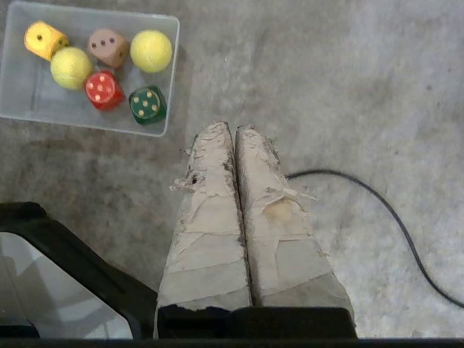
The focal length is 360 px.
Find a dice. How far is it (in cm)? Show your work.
Pixel: (107, 45)
Edges: (101, 60), (115, 32)
Apparent size = √((115 − 101)² + (60 − 32)²) = 31 px
Actual size ≈ 5.0 cm
Distance = focal length × actual size ÷ apparent size = 360 × 5.0 ÷ 31 = 58.1 cm
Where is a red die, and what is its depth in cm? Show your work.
Pixel: (102, 87)
Edges: (92, 74), (114, 106)
Apparent size = √((114 − 92)² + (106 − 74)²) = 39 px
Actual size ≈ 5.9 cm
Distance = focal length × actual size ÷ apparent size = 360 × 5.9 ÷ 39 = 54.5 cm
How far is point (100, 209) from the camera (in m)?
0.614
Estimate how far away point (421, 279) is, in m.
0.592
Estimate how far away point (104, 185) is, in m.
0.613
